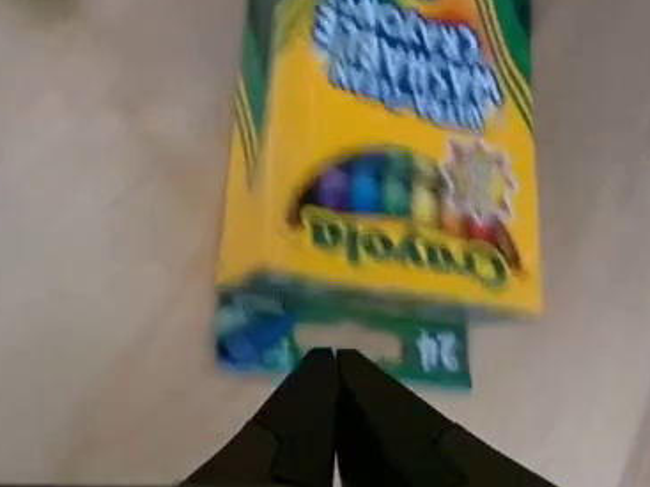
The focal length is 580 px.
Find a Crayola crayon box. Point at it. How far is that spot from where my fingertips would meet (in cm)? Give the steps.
Where the fingertips would meet: pixel (329, 373), depth ≈ 11.0 cm
Crayola crayon box: pixel (386, 144), depth ≈ 12.5 cm
Ahead = object depth − fingertip depth = 12.5 − 11.0 = 1.5 cm
Right of the fingertips ≈ 1.4 cm
Down from the fingertips ≈ -4.7 cm
Straight-line distance = √(ahead² + right² + down²) = √(1.5² + 1.4² + (-4.7)²) = 5.1 cm
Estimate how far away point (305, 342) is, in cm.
14.0
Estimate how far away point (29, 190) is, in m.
0.123
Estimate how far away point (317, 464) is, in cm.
6.3
